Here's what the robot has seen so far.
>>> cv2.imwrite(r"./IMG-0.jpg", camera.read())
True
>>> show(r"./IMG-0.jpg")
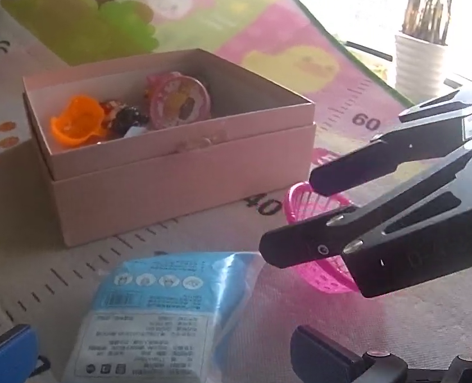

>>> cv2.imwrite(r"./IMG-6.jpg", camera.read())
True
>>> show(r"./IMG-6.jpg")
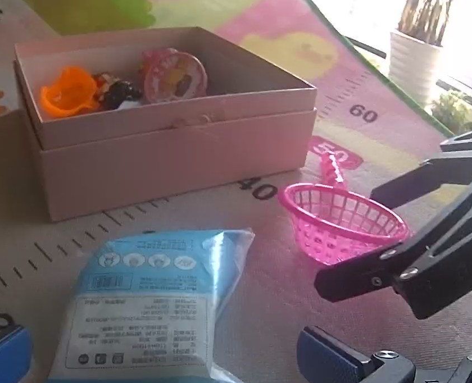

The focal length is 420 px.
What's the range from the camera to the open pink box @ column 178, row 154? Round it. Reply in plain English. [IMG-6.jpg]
The picture puts the open pink box @ column 178, row 154 at a depth of 0.27 m.
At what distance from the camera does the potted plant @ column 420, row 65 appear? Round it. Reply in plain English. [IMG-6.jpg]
In camera coordinates, the potted plant @ column 420, row 65 has a depth of 1.74 m.
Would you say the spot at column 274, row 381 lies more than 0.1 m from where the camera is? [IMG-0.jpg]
Yes.
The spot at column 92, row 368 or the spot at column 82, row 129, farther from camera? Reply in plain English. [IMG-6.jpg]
Of the spot at column 92, row 368 and the spot at column 82, row 129, the one with the larger depth is the spot at column 82, row 129.
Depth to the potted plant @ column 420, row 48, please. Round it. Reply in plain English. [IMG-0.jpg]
The potted plant @ column 420, row 48 appears at a camera distance of 1.69 m.
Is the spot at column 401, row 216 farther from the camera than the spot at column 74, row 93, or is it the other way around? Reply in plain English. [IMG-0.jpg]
Ranking the spot at column 401, row 216 and the spot at column 74, row 93 by depth, the farther comes out as the spot at column 74, row 93.
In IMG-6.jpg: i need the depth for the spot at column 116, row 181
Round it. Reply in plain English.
The z-distance from the camera to the spot at column 116, row 181 is 0.25 m.
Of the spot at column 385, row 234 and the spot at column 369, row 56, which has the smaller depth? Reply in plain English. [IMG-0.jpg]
For the spot at column 385, row 234 versus the spot at column 369, row 56, closer to the camera is the spot at column 385, row 234.
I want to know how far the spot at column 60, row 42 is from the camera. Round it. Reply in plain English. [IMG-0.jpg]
From where the picture was taken, the spot at column 60, row 42 is about 0.55 m away.
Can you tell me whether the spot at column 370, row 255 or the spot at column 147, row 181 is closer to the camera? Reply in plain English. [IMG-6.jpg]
Between the spot at column 370, row 255 and the spot at column 147, row 181, the one that comes first in depth is the spot at column 370, row 255.
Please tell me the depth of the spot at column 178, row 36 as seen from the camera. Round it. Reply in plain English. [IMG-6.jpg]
From where the picture was taken, the spot at column 178, row 36 is about 0.42 m away.
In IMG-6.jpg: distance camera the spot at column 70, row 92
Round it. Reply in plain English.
The depth of the spot at column 70, row 92 is 0.36 m.
